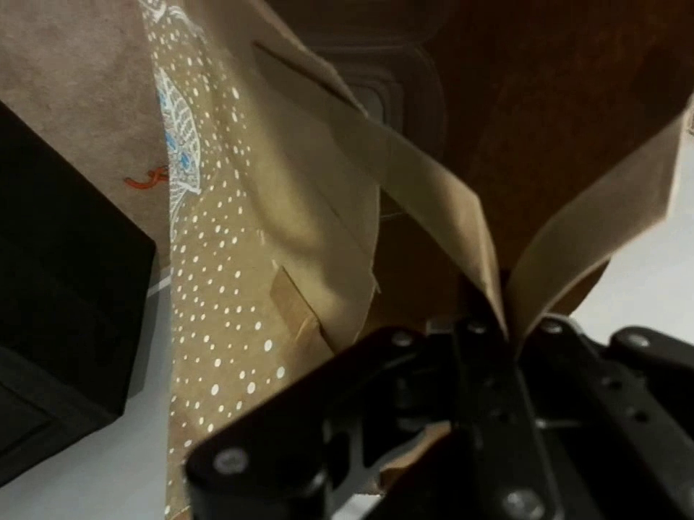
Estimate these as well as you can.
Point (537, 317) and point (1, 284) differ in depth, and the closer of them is point (537, 317).
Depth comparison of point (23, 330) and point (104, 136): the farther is point (104, 136).
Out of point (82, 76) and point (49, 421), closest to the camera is point (49, 421).
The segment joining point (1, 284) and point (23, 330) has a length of 11 cm.
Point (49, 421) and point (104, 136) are 81 cm apart.
